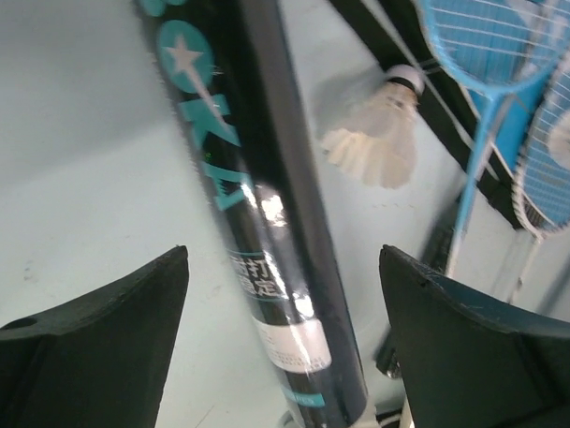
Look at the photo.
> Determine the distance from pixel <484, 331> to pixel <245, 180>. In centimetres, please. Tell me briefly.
12.3 cm
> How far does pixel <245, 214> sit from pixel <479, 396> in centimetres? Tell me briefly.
That's roughly 12.9 cm.
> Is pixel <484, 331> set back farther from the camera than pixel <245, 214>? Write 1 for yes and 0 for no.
0
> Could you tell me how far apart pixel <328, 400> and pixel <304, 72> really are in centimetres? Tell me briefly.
Somewhere around 22.2 cm.
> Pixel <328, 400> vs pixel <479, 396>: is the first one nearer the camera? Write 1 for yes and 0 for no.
0
